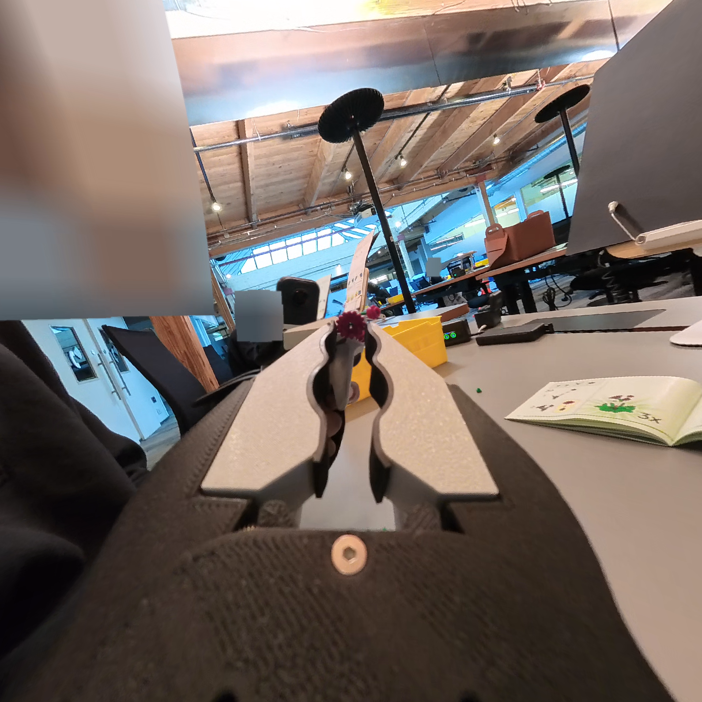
[INFO] depth to the spot at pixel x=667, y=102: 35.9 cm.
[INFO] range to the yellow bin at x=418, y=342: 62.1 cm.
[INFO] sensor-to-spot at pixel x=129, y=457 distance: 34.1 cm.
[INFO] camera range to the open instruction booklet at x=607, y=410: 27.4 cm.
[INFO] the magenta flower at x=350, y=324 distance to camera: 14.3 cm.
